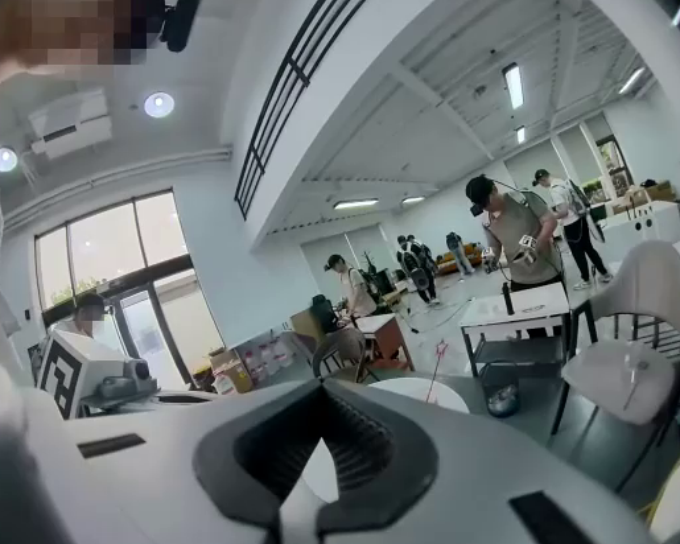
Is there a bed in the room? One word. No
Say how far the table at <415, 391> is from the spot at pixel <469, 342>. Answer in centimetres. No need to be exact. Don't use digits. Ninety-six centimetres.
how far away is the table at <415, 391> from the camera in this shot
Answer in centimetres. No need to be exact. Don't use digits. Sixty centimetres.
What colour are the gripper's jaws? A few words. Black or dark grey.
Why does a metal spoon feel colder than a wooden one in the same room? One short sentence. Metal conducts heat away from your hand faster than wood does.
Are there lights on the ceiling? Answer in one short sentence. Yes, there are several lights on the ceiling.
